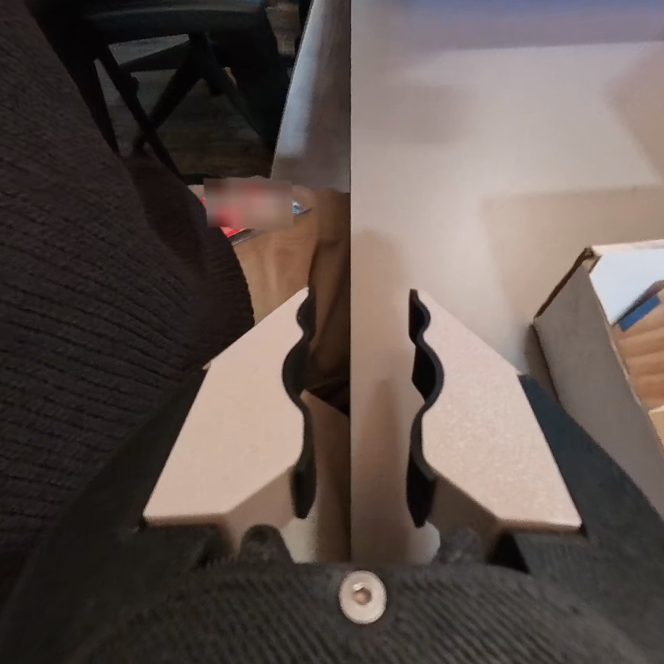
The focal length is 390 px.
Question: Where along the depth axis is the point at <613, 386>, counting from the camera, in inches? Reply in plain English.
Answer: The camera is separated from the point at <613, 386> by 4.6 in.

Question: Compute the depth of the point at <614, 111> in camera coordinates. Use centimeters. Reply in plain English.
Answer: The point at <614, 111> sits 23.0 cm from the camera.

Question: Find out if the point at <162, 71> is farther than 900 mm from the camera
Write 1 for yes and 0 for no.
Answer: 1

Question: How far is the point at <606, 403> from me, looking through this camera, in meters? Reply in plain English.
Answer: The point at <606, 403> appears at a camera distance of 0.123 m.

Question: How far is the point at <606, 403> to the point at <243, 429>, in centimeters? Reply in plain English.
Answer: In the real scene, the point at <606, 403> and the point at <243, 429> are separated by 11.7 cm, point to point.

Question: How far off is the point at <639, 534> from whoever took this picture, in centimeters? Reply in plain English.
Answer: The camera sees the point at <639, 534> at a depth of 5.7 cm.

